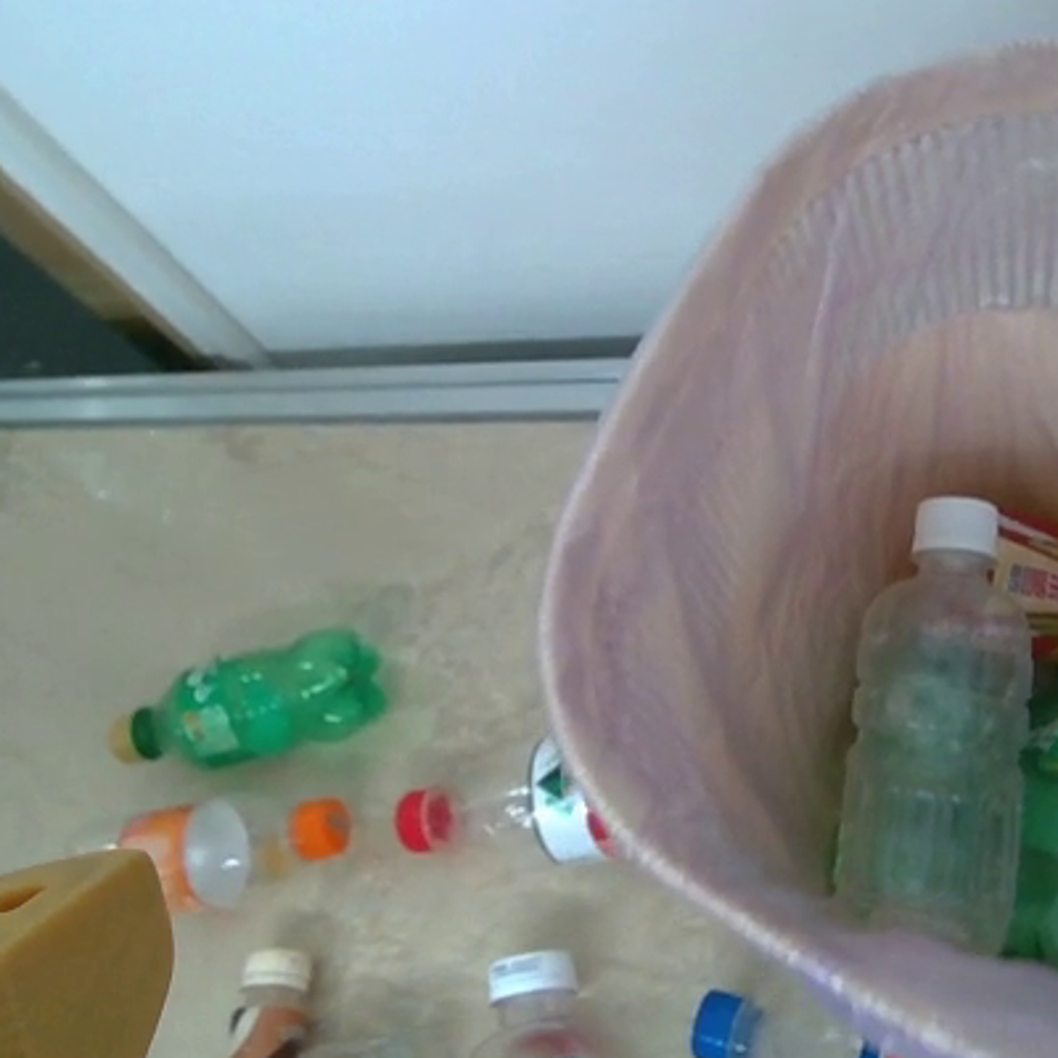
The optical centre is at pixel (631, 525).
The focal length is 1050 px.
in camera coordinates (x right, y down, z forward), what is the position of the green bottle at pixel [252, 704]? use inches.
[-8.1, 3.8, 22.1]
